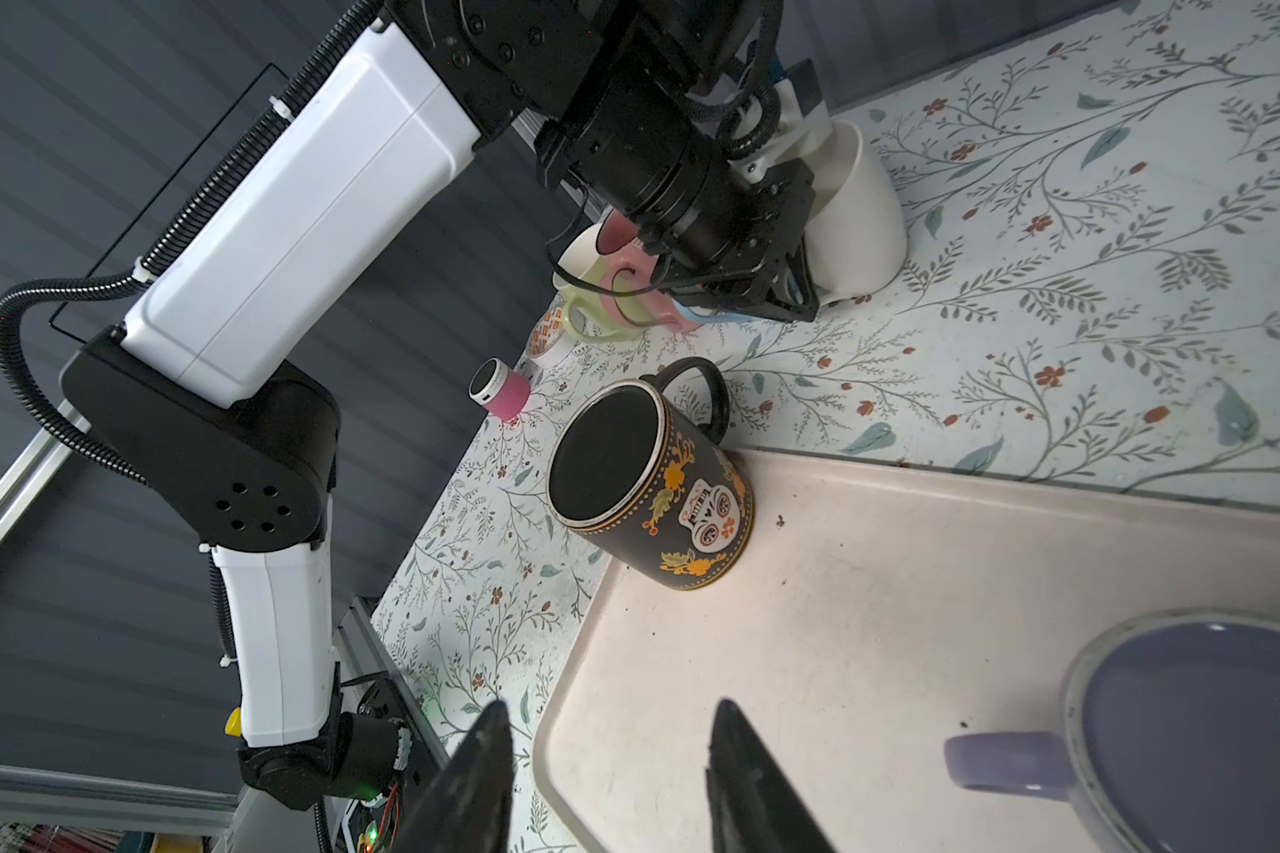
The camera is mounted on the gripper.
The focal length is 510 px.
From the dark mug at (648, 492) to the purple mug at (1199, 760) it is 0.212 metres.
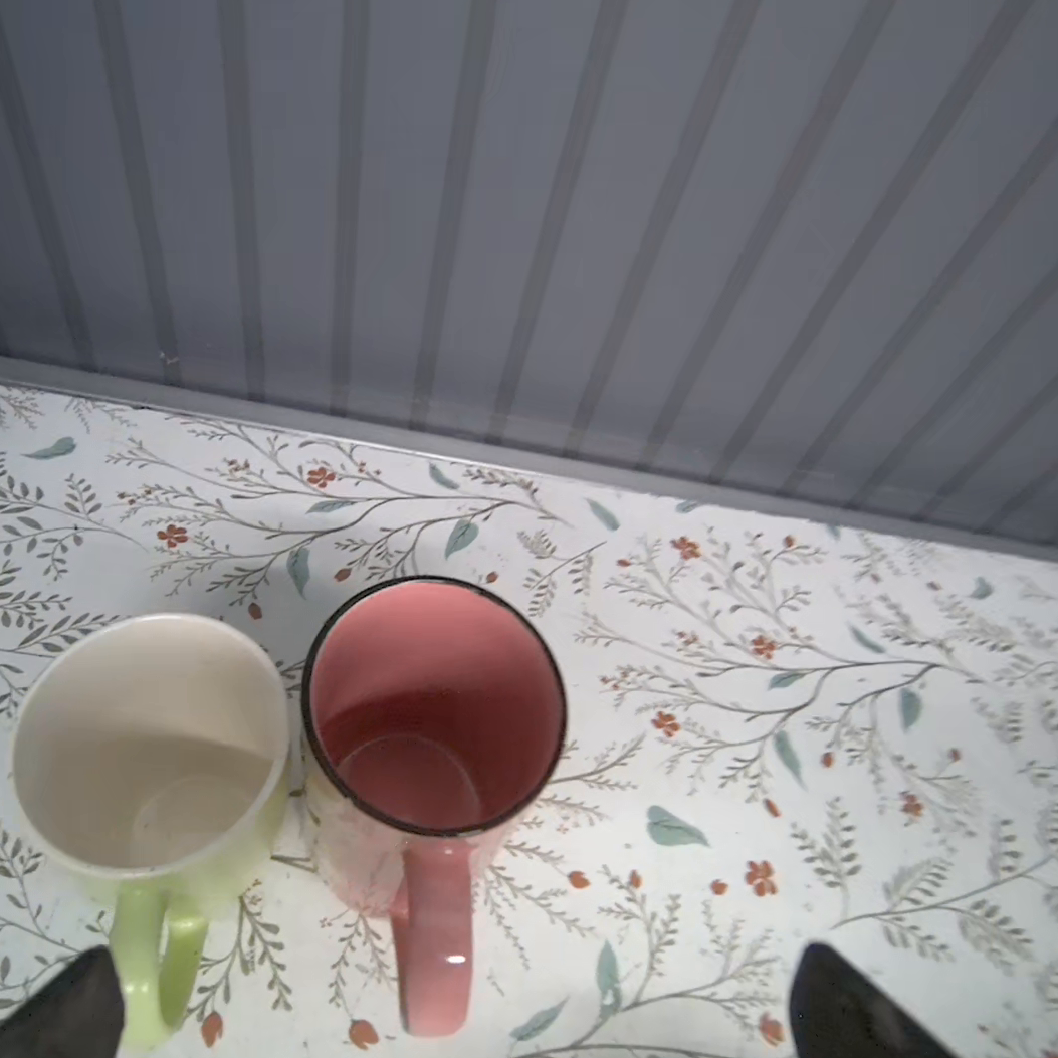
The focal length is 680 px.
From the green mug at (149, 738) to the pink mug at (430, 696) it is 0.117 metres.
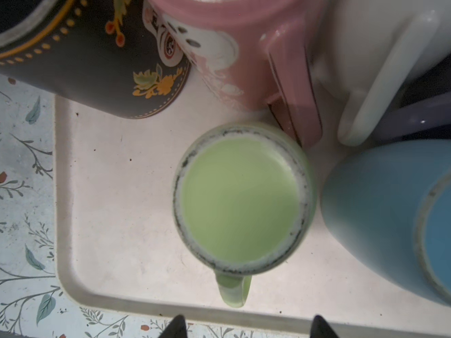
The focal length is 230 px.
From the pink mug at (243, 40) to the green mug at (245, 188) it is 0.054 metres.
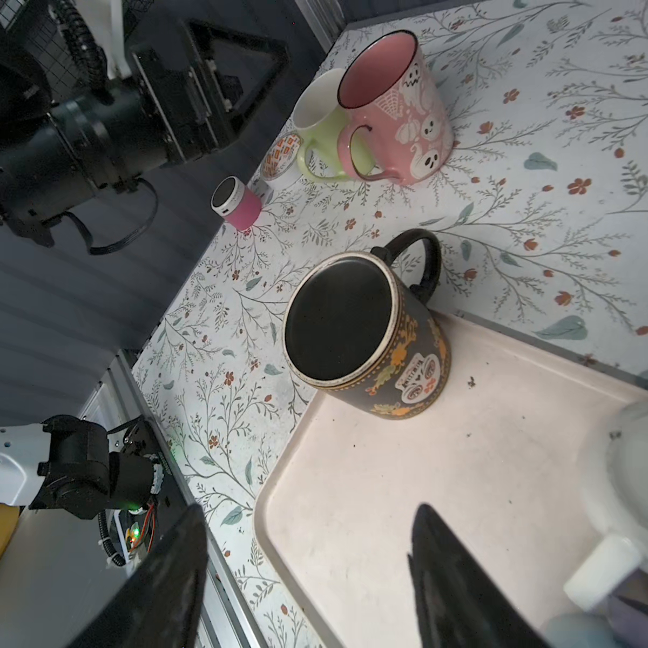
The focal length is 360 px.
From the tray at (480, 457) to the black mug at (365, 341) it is 0.130 metres.
